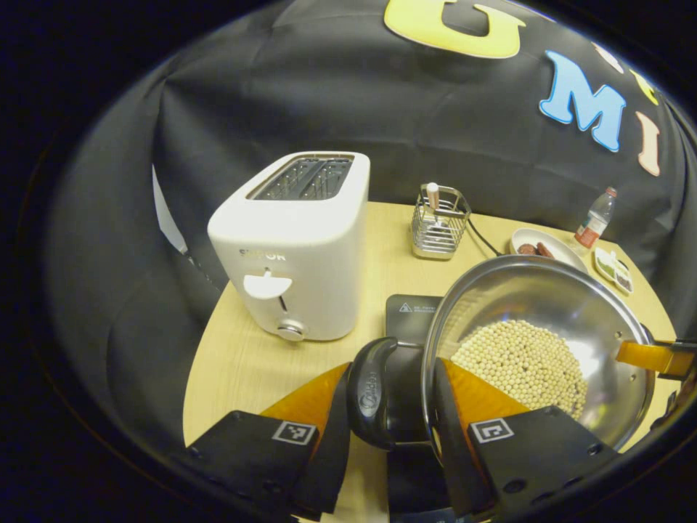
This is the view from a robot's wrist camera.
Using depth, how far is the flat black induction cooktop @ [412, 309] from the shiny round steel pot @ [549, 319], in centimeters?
18 cm.
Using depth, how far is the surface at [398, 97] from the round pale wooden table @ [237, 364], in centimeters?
57 cm.
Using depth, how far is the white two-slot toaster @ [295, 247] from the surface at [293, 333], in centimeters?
12 cm.
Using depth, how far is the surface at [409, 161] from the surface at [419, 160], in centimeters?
2 cm.
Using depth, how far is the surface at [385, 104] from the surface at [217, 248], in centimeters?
43 cm.
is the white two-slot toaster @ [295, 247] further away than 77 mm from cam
Yes.
